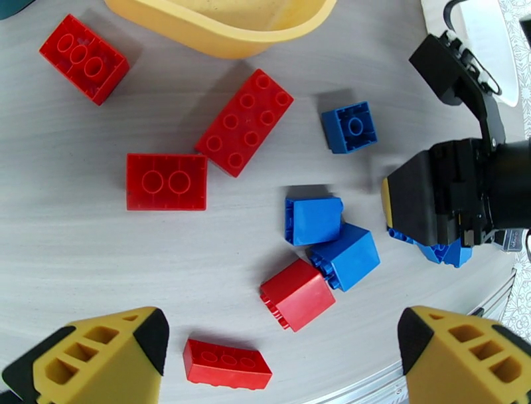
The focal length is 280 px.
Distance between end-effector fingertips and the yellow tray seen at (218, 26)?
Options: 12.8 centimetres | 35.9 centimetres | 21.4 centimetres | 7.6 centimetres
12.8 centimetres
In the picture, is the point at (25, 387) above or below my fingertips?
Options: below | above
below
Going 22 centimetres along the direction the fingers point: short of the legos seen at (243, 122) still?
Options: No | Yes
No
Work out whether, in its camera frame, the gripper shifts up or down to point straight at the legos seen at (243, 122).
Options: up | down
up
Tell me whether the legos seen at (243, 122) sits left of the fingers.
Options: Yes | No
Yes
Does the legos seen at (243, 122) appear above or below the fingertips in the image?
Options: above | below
above
